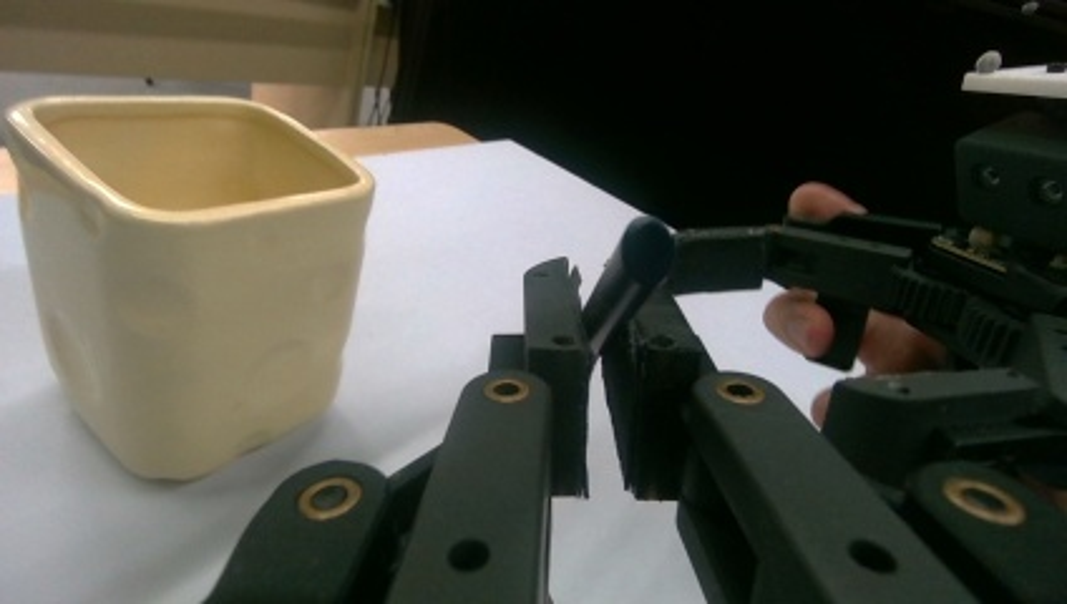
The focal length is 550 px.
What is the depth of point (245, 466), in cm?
21.1
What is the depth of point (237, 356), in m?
0.174
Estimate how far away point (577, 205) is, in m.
0.545
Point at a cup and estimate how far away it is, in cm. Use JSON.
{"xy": [227, 371], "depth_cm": 17.5}
